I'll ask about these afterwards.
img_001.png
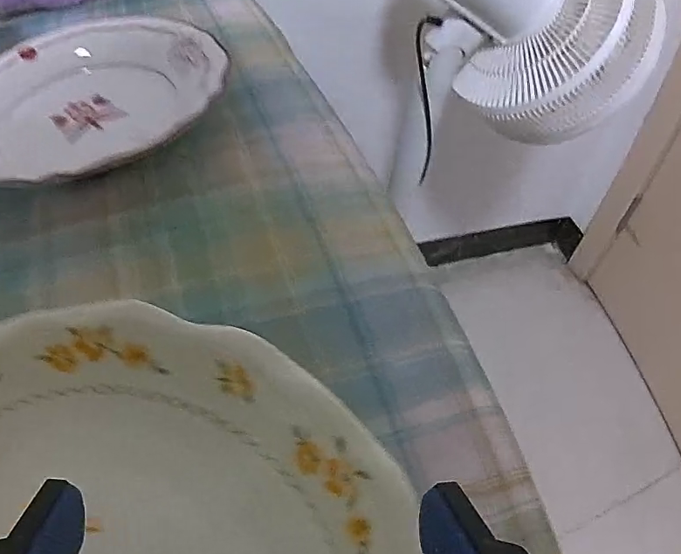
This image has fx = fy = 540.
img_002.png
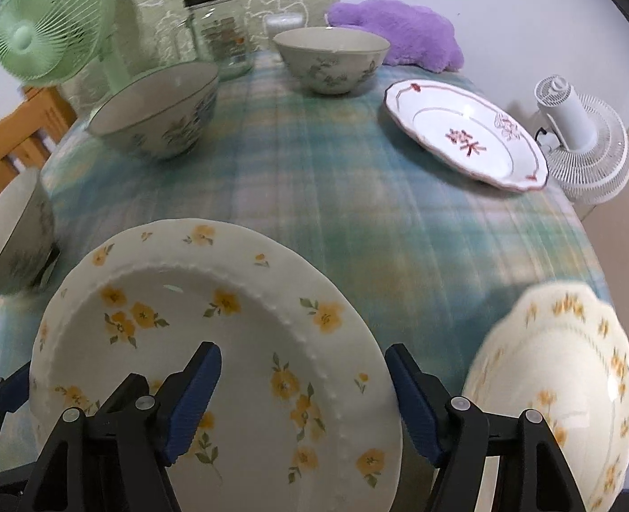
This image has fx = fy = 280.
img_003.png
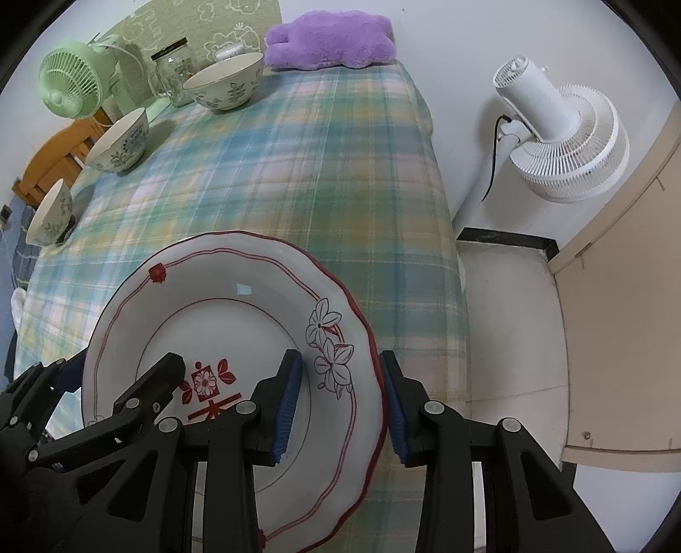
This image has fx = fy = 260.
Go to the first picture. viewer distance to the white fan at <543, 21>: 0.481 meters
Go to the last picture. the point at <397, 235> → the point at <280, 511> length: 0.195 meters
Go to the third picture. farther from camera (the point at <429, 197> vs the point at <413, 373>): the point at <429, 197>
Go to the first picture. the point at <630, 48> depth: 0.424 meters
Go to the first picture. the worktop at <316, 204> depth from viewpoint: 0.264 meters
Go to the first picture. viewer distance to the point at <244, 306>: 0.222 meters
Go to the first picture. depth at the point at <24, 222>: 0.242 meters
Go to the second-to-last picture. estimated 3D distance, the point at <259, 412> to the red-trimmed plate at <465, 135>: 0.305 meters
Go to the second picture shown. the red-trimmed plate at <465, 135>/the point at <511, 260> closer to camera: the point at <511, 260>
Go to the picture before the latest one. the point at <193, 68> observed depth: 0.204 meters
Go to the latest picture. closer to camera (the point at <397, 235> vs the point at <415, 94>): the point at <397, 235>
